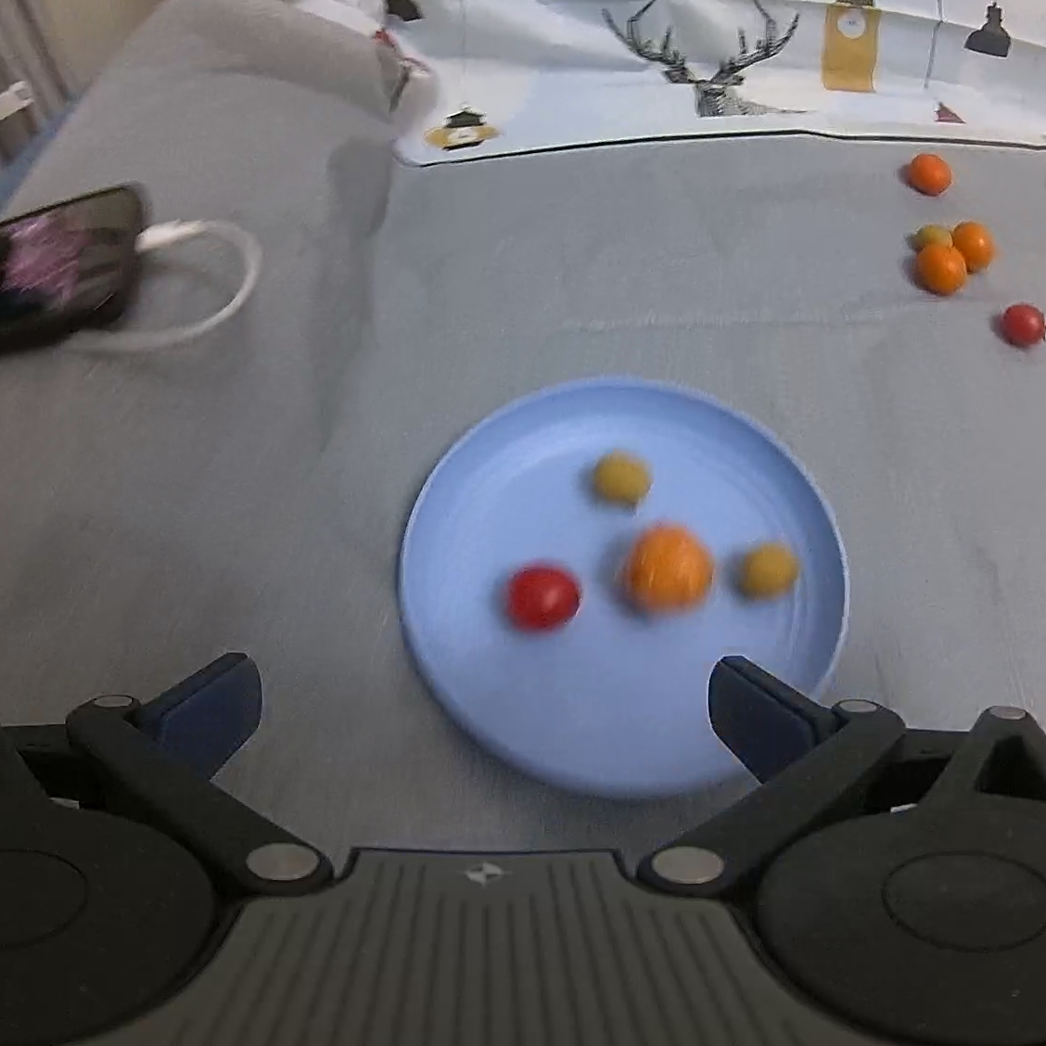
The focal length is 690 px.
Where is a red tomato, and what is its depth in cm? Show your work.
Pixel: (542, 596)
Edge pixels: (501, 597), (581, 597)
Span in the image = 581 − 501 = 80 px
True span ≈ 3.4 cm
Depth = focal length × true span / span in the image = 690 × 3.4 / 80 = 29.3 cm
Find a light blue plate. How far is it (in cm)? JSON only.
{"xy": [473, 451], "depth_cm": 32.8}
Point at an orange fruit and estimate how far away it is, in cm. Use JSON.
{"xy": [668, 568], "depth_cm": 28.3}
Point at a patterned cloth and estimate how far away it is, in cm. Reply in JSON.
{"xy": [695, 43], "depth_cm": 52.4}
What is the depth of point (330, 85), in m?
0.36
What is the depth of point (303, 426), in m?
0.30
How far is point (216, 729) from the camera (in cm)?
11.4
